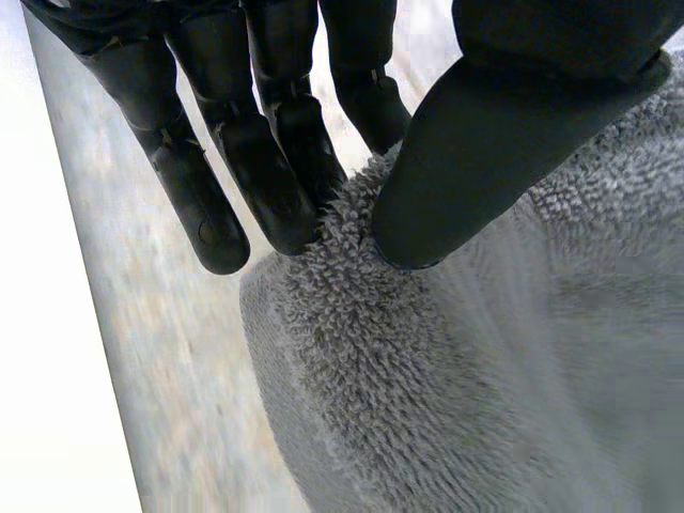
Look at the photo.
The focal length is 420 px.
| distance between the surface at (68, 162) and the surface at (161, 297) | 28.4 centimeters |
| the surface at (19, 139) range from camera | 60.9 centimeters |
| dist the surface at (250, 386) to the surface at (19, 139) | 49.6 centimeters |
